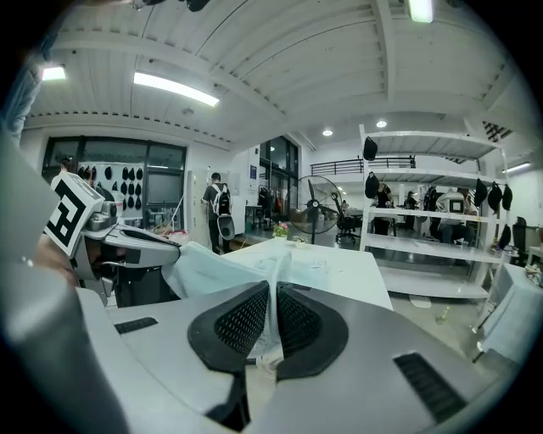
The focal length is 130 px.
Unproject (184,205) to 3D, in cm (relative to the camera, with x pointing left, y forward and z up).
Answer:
(208.6, 268.5, 33.8)

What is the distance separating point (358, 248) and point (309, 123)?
246.2 cm

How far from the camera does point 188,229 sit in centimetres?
256.4

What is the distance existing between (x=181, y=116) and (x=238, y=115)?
1198 mm

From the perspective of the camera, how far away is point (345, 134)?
211.40 inches

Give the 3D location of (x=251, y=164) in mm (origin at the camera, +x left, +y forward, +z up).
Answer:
(693, 3999, 1841)

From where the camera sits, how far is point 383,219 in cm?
215.2

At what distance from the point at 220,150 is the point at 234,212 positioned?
1781 mm

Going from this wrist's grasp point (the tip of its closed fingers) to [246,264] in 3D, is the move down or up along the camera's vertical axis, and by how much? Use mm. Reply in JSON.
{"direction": "down", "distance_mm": 142}

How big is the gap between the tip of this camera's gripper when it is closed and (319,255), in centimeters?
61.8

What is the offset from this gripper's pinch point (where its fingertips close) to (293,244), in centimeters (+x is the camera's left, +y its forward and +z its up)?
(-15.1, 74.4, -11.5)

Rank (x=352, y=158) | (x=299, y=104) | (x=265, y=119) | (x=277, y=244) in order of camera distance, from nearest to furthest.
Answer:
1. (x=277, y=244)
2. (x=299, y=104)
3. (x=265, y=119)
4. (x=352, y=158)

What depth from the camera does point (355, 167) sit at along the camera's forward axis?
5829 mm

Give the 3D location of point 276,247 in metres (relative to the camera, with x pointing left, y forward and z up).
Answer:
(-0.022, 0.796, -0.173)

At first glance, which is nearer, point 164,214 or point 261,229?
point 164,214

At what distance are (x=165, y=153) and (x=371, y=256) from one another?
3.993 metres

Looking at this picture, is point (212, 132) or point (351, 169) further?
point (351, 169)

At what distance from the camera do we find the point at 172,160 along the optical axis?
249.5 centimetres

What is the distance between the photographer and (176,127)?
82.87 inches

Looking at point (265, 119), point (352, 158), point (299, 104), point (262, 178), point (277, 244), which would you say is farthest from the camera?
point (352, 158)

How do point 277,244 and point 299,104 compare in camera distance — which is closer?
point 277,244

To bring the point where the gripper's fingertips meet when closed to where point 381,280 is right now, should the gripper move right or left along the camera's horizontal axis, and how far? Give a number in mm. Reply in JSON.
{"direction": "right", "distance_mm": 409}

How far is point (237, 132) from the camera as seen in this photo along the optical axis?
9.022 ft

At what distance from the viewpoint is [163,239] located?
0.176 metres

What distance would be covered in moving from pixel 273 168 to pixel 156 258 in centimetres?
558.3

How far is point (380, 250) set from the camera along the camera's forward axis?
5.780ft

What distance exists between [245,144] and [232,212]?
1816 mm
